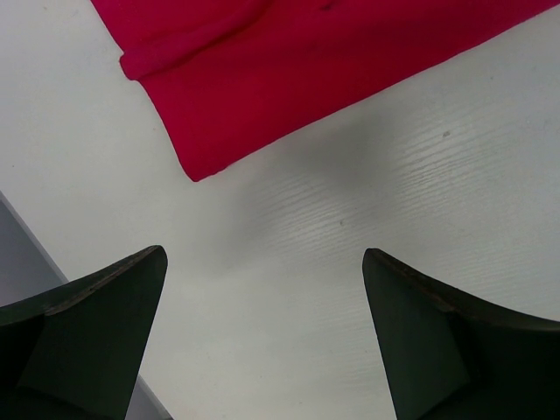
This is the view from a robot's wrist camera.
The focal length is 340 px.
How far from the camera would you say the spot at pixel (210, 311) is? The depth of the spot at pixel (210, 311) is 260mm.
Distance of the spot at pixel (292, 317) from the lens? The camera is separated from the spot at pixel (292, 317) by 246mm.
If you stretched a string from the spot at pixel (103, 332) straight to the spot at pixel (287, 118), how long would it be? As the crow flies, the spot at pixel (103, 332) to the spot at pixel (287, 118) is 135mm.
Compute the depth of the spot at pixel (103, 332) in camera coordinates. In this image, the depth of the spot at pixel (103, 332) is roughly 97mm.
